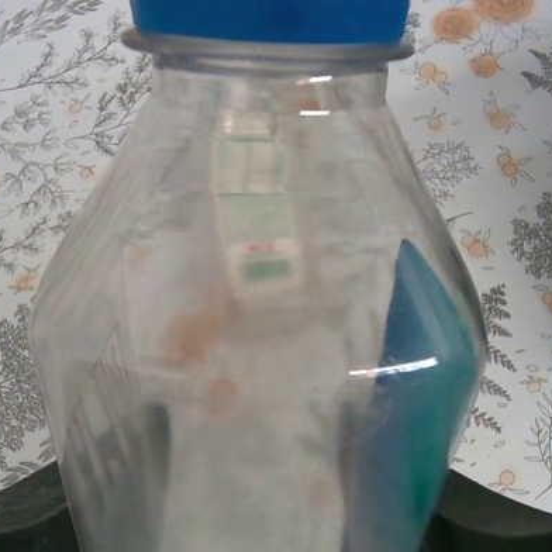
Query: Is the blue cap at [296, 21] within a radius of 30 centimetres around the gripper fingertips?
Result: Yes
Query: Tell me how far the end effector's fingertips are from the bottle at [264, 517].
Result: Roughly 93 millimetres
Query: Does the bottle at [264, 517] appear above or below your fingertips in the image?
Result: Below
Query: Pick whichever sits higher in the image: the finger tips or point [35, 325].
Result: Point [35, 325]
